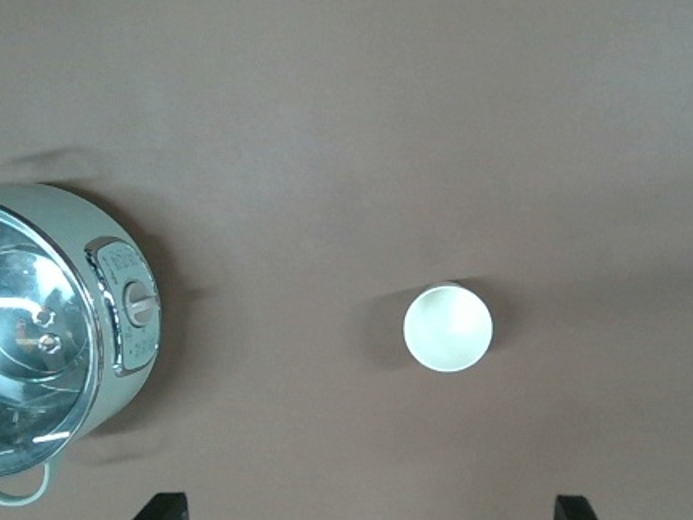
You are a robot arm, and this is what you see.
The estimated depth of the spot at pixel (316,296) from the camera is 0.629 metres.
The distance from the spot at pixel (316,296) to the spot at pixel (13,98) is 0.348 metres.
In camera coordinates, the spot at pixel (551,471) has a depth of 0.621 metres.
